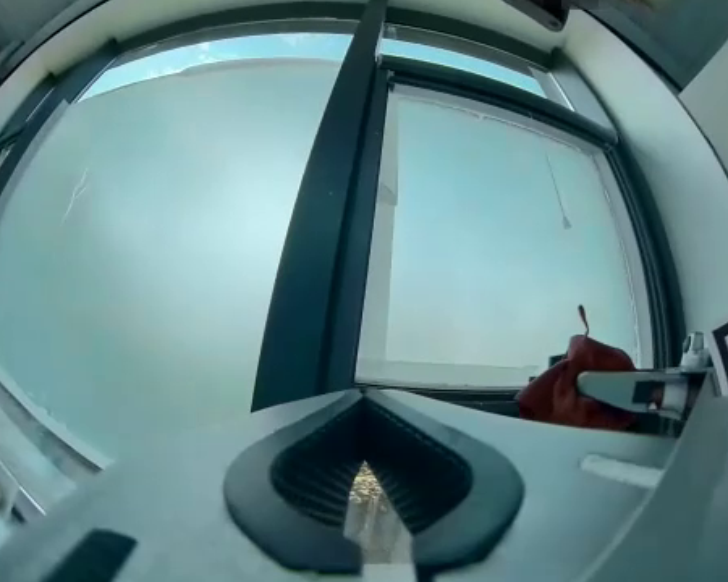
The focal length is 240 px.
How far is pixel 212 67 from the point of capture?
1.923ft

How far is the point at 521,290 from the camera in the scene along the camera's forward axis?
0.469m

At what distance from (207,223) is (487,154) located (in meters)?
0.706

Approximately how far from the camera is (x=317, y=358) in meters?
0.300

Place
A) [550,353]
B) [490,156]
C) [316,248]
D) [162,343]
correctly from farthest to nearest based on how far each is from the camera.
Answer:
[490,156] → [550,353] → [162,343] → [316,248]

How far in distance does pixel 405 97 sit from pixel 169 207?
695 millimetres

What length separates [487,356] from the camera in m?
0.430

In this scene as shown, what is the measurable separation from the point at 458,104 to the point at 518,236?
0.430m

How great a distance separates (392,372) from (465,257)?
10.54 inches

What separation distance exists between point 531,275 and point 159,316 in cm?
77.8

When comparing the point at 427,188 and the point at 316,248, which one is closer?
the point at 316,248

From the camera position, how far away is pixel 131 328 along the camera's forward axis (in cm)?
38.9

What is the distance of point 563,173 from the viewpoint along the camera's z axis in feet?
1.890

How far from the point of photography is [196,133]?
50.8 cm

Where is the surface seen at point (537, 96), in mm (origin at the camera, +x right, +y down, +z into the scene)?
(521, -562, 506)

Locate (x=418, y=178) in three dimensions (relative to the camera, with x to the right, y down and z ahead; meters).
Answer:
(0.125, -0.254, 0.516)

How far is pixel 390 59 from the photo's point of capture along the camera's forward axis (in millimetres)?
485

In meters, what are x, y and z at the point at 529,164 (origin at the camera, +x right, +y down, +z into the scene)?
(0.475, -0.352, 0.568)

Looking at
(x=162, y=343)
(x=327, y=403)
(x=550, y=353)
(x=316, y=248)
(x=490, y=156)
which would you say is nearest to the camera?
(x=327, y=403)

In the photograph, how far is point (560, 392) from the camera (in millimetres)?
207

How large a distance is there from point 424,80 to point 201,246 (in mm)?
691

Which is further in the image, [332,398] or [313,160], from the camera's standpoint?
[313,160]

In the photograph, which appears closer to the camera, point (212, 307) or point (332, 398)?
point (332, 398)
